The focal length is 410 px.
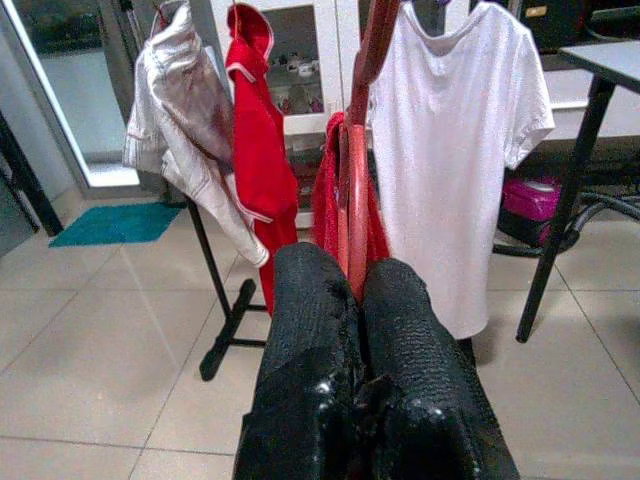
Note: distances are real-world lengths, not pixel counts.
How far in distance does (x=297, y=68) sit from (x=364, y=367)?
127.5 centimetres

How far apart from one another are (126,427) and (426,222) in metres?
0.848

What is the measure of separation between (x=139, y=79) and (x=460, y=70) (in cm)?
55.6

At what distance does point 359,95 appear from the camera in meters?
0.091

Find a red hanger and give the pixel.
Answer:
[358,180]

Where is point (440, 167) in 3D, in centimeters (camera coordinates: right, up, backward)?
(24.3, 13.9, -77.3)

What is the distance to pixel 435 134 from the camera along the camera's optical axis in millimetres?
754

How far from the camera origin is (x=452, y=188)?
768 mm

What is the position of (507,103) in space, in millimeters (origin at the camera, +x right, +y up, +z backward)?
(304, 215, -626)

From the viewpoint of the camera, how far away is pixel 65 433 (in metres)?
0.970

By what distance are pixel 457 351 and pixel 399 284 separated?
1.7cm

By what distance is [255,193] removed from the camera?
670 mm

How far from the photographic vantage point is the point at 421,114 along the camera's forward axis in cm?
76.1

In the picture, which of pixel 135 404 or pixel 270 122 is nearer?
pixel 270 122

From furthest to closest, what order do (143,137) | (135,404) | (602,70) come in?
(135,404) > (143,137) > (602,70)

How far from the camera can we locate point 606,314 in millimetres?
1046

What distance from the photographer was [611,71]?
1.826ft

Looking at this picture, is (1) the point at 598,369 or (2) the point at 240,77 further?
(1) the point at 598,369
